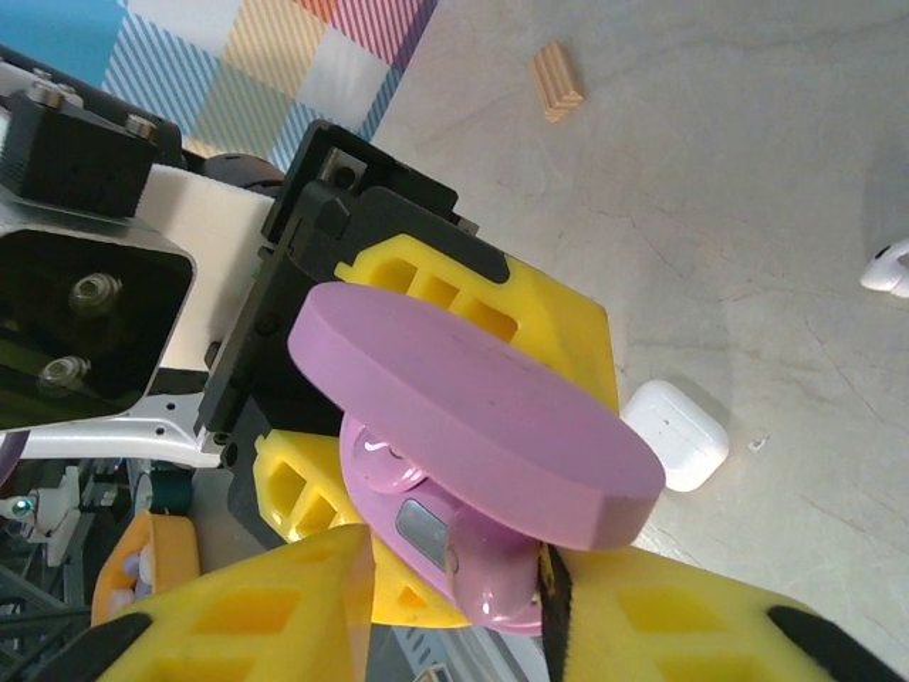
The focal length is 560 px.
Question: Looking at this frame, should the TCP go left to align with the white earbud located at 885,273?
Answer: nope

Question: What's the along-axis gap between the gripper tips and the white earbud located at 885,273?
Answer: 0.172 m

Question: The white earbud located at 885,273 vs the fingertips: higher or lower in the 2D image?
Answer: higher

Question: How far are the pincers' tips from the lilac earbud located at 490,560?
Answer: 0.006 m

